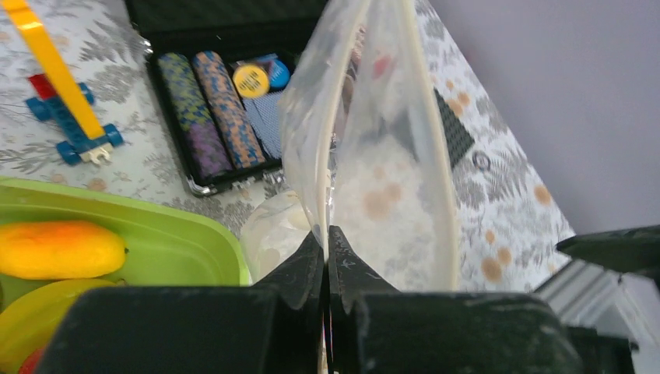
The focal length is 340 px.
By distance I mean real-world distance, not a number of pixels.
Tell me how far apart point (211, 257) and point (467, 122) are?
0.513m

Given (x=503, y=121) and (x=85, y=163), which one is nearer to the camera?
(x=85, y=163)

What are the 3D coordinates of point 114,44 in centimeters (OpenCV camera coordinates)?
(-29.5, -19.9, 45.0)

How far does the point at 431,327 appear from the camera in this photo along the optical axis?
0.103 feet

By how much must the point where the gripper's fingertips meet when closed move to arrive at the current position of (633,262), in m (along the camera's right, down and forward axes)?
(0.160, 0.019, 0.024)

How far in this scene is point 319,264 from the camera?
9.7 cm

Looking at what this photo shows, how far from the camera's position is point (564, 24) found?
0.567 metres

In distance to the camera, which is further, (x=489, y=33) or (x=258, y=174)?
(x=489, y=33)

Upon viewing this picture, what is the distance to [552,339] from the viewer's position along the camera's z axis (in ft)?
0.101

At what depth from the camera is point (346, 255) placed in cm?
10.4

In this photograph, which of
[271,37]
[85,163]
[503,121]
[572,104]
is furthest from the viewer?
[503,121]

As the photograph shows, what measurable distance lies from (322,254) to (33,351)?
322 millimetres

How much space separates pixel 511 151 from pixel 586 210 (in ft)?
0.598

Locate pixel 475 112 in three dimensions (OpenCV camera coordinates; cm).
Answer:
(28.1, -15.3, 65.3)

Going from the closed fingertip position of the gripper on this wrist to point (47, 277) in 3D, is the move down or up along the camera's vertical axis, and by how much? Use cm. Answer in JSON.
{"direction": "down", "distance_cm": 6.2}

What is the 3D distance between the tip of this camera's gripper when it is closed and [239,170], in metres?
0.281

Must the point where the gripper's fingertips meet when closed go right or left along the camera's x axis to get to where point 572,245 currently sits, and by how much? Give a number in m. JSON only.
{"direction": "right", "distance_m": 0.124}

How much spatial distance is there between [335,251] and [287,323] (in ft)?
0.218

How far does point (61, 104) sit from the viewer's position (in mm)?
353

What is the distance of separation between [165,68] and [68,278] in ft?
0.855

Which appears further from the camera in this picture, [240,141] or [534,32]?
[534,32]

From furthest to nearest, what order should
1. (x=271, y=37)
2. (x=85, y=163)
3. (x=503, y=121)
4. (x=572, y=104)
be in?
1. (x=503, y=121)
2. (x=572, y=104)
3. (x=271, y=37)
4. (x=85, y=163)

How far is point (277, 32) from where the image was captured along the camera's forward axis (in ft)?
1.664

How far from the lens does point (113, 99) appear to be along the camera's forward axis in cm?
42.4

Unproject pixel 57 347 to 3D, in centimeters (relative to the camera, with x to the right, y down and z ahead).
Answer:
(-2.5, 1.4, 3.0)

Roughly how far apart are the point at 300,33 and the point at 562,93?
483 millimetres

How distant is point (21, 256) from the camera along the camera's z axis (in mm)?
295
